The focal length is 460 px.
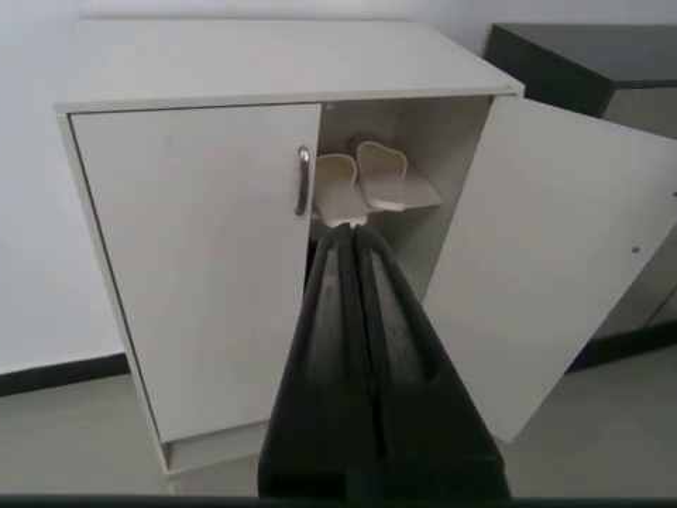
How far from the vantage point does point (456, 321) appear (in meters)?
0.887

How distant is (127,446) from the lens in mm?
1026

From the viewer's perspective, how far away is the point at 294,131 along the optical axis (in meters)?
0.547

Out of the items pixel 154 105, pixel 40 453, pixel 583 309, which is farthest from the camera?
pixel 40 453

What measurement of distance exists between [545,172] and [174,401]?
2.346 feet

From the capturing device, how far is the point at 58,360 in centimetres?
106.6

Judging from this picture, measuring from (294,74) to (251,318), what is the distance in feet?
1.245

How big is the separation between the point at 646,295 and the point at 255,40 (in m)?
1.156

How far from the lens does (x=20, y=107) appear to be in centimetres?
70.0

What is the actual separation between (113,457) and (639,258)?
1.093 meters

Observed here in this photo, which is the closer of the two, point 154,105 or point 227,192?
point 154,105

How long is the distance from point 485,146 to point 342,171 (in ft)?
0.767

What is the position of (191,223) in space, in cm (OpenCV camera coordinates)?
(-18.9, -3.8, 57.7)

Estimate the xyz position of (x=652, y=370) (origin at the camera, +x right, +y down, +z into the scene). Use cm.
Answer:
(94.6, 35.3, 143.1)

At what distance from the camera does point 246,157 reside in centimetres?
54.6

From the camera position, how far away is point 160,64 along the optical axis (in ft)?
1.767

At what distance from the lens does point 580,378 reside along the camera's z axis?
4.494 ft

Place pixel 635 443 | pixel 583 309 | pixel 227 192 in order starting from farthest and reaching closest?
pixel 635 443
pixel 583 309
pixel 227 192

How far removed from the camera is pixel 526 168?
0.675 meters

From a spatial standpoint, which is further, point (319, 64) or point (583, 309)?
point (583, 309)

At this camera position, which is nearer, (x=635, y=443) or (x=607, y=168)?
(x=607, y=168)

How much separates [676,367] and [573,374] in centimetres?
36.3

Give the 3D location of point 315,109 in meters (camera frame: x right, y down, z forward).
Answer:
(-0.029, -0.168, 0.537)
